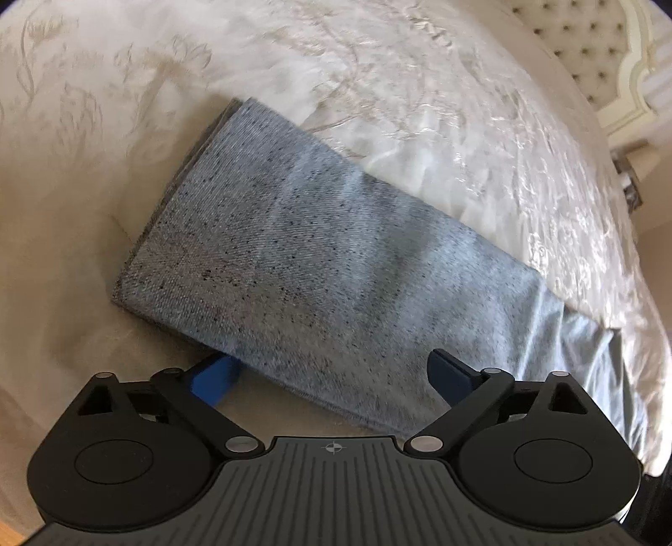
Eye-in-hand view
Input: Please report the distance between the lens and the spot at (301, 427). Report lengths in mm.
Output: The spot at (301, 427) has a depth from the camera of 138 mm.
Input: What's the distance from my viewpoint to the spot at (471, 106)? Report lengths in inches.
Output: The z-distance from the camera to the spot at (471, 106) is 12.8 in.
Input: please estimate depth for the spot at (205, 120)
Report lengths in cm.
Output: The spot at (205, 120) sits 15.6 cm from the camera.
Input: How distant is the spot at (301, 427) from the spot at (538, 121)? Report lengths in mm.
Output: Straight-line distance, the spot at (538, 121) to the spot at (301, 427): 691 mm.
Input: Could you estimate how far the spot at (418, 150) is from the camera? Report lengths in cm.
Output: The spot at (418, 150) has a depth from the camera of 23.7 cm.
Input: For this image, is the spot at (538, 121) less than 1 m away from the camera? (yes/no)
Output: yes
